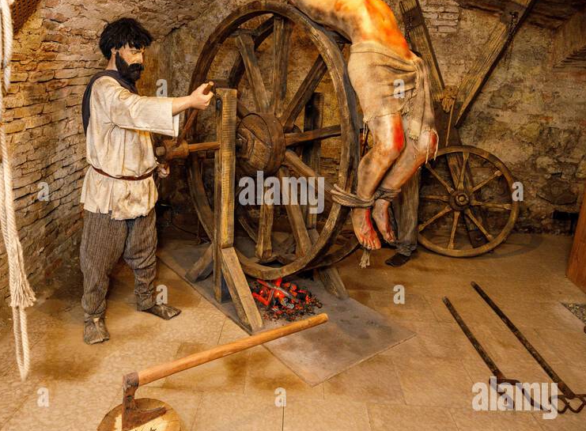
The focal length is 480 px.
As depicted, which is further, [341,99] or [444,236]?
[444,236]

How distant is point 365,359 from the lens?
3.28 m

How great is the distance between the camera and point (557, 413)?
2.87 m

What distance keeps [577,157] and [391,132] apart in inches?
156

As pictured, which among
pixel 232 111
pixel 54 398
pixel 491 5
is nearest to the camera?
pixel 54 398

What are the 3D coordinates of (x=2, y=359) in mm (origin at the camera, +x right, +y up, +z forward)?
(-1885, -936, 3009)

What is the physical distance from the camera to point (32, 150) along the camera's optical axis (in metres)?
3.61

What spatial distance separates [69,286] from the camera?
159 inches

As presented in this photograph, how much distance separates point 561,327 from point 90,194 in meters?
3.78

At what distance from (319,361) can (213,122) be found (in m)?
3.51

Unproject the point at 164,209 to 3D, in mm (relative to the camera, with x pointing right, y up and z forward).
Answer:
(-1454, 57, 5309)

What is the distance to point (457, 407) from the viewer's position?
2.87 meters

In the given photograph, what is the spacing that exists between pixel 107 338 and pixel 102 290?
34cm

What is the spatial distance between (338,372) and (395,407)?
44cm

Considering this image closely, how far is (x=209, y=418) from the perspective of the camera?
2630mm

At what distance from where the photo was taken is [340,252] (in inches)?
140

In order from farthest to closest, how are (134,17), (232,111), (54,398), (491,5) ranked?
(491,5) → (134,17) → (232,111) → (54,398)

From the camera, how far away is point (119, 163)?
3.10m

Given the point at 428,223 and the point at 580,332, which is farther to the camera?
the point at 428,223

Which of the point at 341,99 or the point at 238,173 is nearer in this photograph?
the point at 341,99

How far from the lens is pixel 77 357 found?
10.1ft

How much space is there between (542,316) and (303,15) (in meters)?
3.11

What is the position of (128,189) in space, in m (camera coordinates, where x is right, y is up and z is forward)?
(-1.11, 0.17, 3.19)
